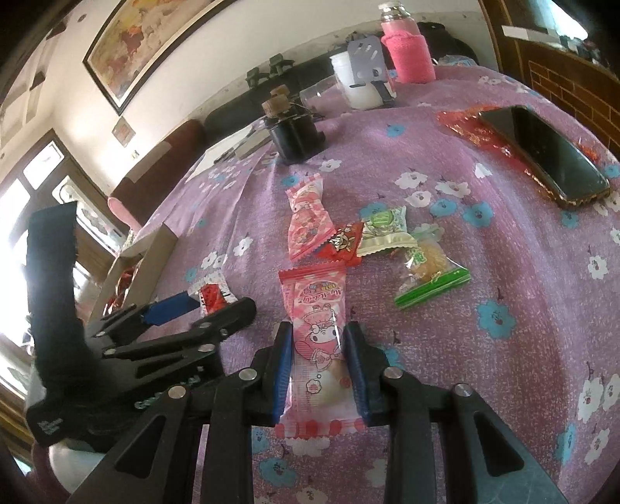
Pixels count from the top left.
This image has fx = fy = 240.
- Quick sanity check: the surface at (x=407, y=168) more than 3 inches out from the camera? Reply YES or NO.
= YES
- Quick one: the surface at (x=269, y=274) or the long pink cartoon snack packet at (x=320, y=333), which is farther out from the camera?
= surface at (x=269, y=274)
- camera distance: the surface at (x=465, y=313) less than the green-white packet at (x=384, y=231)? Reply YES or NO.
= YES
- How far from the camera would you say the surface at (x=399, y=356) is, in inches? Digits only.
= 4.3
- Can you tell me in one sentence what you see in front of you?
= I see several small wrapped snacks on a purple floral tablecloth, with black gripper jaws on either side of a pink cartoon-printed packet, and a phone, a dark bottle and a pink flask further back.
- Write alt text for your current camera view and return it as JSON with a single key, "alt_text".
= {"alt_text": "Black gripper jaws around a pink cartoon snack packet on a purple floral tablecloth, with other wrapped snacks and a smartphone nearby."}
